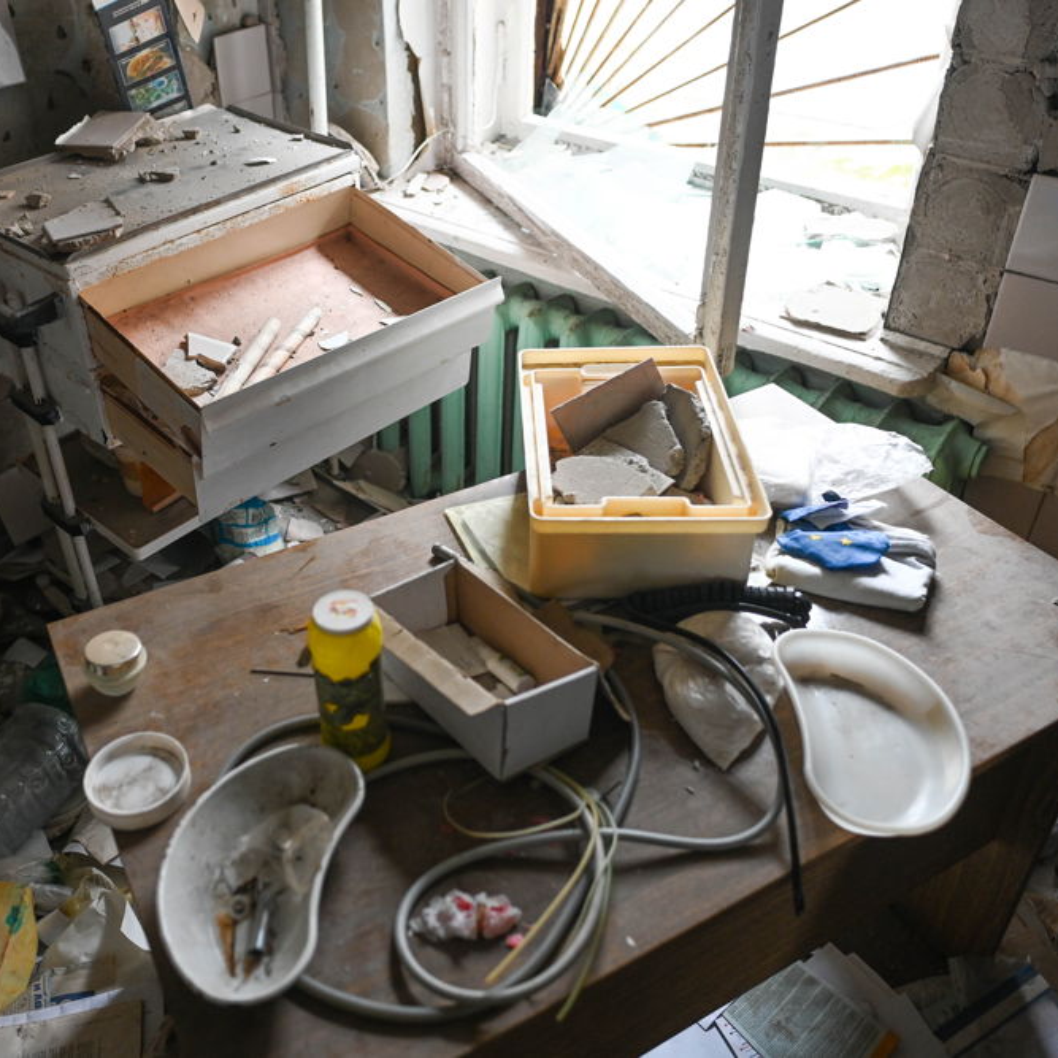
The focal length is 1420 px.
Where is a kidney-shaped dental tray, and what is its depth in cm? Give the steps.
Position in the image: (221, 847)
Opposite edges: (195, 990), (310, 746)
Span in the image = √((310 − 195)² + (990 − 746)²) = 270 px
Actual span ≈ 23.8 cm
Distance from the camera = focal length × actual span / span in the image = 1420 × 23.8 / 270 = 125.2 cm
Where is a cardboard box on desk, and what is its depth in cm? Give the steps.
Position in the image: (471, 703)
Opposite edges: (391, 587), (573, 746)
Span in the image = √((573 − 391)² + (746 − 587)²) = 242 px
Actual span ≈ 22.9 cm
Distance from the camera = focal length × actual span / span in the image = 1420 × 22.9 / 242 = 134.4 cm
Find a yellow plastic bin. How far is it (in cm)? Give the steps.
Position in the image: (635, 521)
Opposite edges: (555, 349), (689, 581)
Span in the image = √((689 − 555)² + (581 − 349)²) = 268 px
Actual span ≈ 27.8 cm
Distance from the camera = focal length × actual span / span in the image = 1420 × 27.8 / 268 = 147.3 cm
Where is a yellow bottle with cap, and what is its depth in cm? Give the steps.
Position in the image: (349, 676)
Opposite edges: (337, 590), (364, 770)
Span in the image = √((364 − 337)² + (770 − 590)²) = 182 px
Actual span ≈ 16.4 cm
Distance from the camera = focal length × actual span / span in the image = 1420 × 16.4 / 182 = 128.0 cm
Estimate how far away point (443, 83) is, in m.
2.517
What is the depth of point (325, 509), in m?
2.753
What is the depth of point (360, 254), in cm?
203.5
